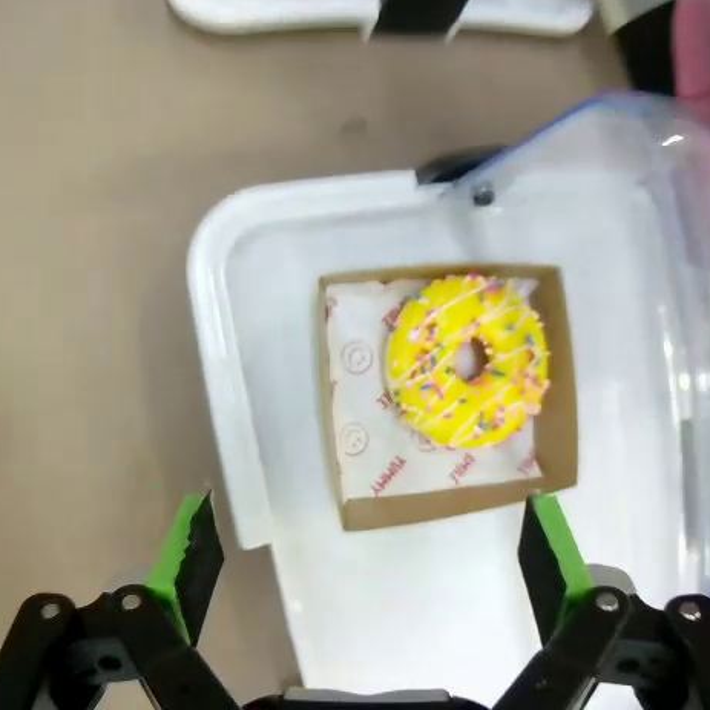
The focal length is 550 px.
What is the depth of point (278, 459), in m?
0.286
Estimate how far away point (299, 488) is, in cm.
28.9
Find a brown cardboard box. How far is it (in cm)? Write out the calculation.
Location: (557, 419)
Endpoints: (435, 266), (460, 513)
Apparent size = √((460 − 435)² + (513 − 266)²) = 248 px
True size ≈ 13.3 cm
Depth = focal length × true size / apparent size = 550 × 13.3 / 248 = 29.5 cm
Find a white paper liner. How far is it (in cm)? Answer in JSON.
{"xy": [365, 419], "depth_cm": 30.1}
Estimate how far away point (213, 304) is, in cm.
26.4
